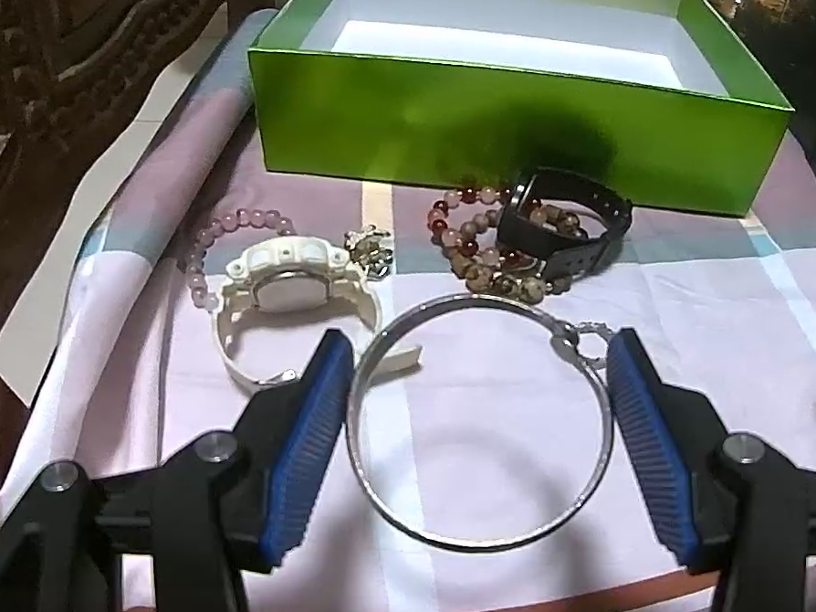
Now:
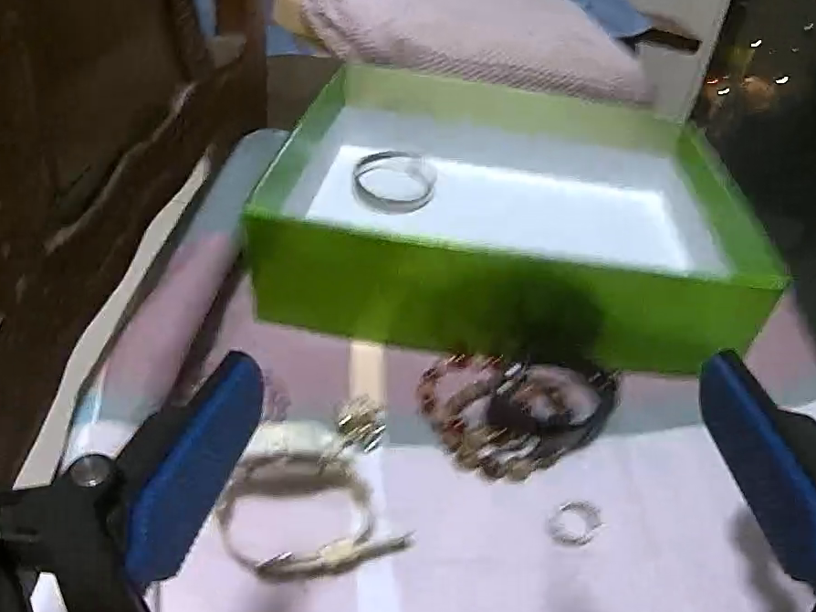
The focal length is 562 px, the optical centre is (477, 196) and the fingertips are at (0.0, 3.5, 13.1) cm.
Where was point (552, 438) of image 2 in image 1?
[566, 254]
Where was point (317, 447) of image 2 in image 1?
[323, 258]
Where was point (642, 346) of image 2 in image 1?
[651, 181]
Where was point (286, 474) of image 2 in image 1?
[293, 302]
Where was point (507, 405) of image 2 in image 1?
[518, 220]
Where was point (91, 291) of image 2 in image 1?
[100, 124]
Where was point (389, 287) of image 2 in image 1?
[398, 127]
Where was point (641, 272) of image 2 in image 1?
[650, 89]
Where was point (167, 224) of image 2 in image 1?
[176, 89]
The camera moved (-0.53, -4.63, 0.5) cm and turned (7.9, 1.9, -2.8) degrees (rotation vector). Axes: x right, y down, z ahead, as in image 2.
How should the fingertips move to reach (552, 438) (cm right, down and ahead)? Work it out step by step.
Match in image 1: (566, 254)
Lens distortion: too large to triangulate
Depth ≈ 22.6 cm
Right of the camera ≈ 3.3 cm
Down from the camera ≈ 10.5 cm
Offset = (right, down, depth) - fingertips = (3.3, 10.5, 22.6) - (0.0, 3.5, 13.1) = (3.3, 7.0, 9.5) cm
Would the fingertips close on that exact spot? no
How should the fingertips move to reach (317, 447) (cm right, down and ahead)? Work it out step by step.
Match in image 1: (323, 258)
Lens distortion: too large to triangulate
Depth ≈ 18.8 cm
Right of the camera ≈ -6.0 cm
Down from the camera ≈ 9.3 cm
Offset = (right, down, depth) - fingertips = (-6.0, 9.3, 18.8) - (0.0, 3.5, 13.1) = (-6.0, 5.8, 5.7) cm
Would the fingertips close on that exact spot? no
